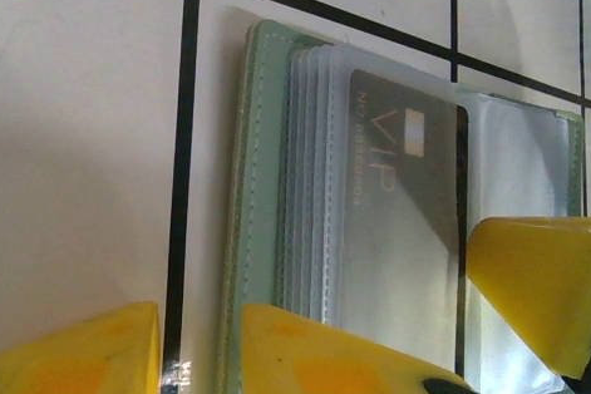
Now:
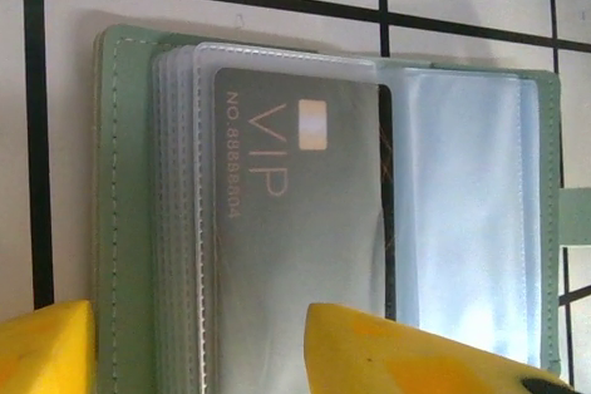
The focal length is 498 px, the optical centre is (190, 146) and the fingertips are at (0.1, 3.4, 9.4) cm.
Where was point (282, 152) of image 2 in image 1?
[393, 153]
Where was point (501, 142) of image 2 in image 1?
[540, 171]
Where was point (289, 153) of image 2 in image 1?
[397, 155]
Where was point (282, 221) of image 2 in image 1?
[389, 215]
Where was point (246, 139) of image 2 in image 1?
[368, 136]
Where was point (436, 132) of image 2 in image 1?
[496, 154]
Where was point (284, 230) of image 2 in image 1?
[390, 223]
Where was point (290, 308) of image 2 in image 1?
[390, 297]
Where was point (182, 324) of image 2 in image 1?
[307, 303]
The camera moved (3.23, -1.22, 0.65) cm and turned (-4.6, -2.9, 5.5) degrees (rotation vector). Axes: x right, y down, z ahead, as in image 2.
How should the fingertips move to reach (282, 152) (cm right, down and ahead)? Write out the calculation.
Match in image 1: (393, 153)
Lens distortion: small
With the camera's turn undone = (393, 153) rotated by (4.6, 2.9, -5.5) degrees = (422, 91)
Disparity in x = 422 - 282 = 140 px
Pixels from centre = 422 - 190 = 232 px
Depth = (focal length × move right - pixels from centre × move ahead) / disparity = (498 × 3.23 - 232 × 0.65) / 140 = (1608.54 - 150.8) / 140 = 1457.74 / 140 = 10.4 cm
Right of the camera = (x - centre x) × depth / focal length = (282 - 190) × 10.4 / 498 = 1.9 cm
Down from the camera = (y - centre y) × depth / focal length = (152 - 146) × 10.4 / 498 = 0.1 cm
From the fingertips = (right, down, depth) - fingertips = (1.9, 0.1, 10.4) - (0.1, 3.4, 9.4) = (1.8, -3.3, 1.0) cm
Between the fingers? no
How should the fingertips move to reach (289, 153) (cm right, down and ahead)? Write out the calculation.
Match in image 1: (397, 155)
Lens distortion: small
With the camera's turn undone = (397, 155) rotated by (4.6, 2.9, -5.5) degrees = (426, 93)
Disparity in x = 426 - 289 = 137 px
Pixels from centre = 426 - 190 = 236 px
Depth = (focal length × move right - pixels from centre × move ahead) / disparity = (498 × 3.23 - 236 × 0.65) / 137 = (1608.54 - 153.4) / 137 = 1455.14 / 137 = 10.6 cm
Right of the camera = (x - centre x) × depth / focal length = (289 - 190) × 10.6 / 498 = 2.1 cm
Down from the camera = (y - centre y) × depth / focal length = (153 - 146) × 10.6 / 498 = 0.1 cm
From the fingertips = (right, down, depth) - fingertips = (2.1, 0.1, 10.6) - (0.1, 3.4, 9.4) = (2.0, -3.3, 1.2) cm
Between the fingers? no
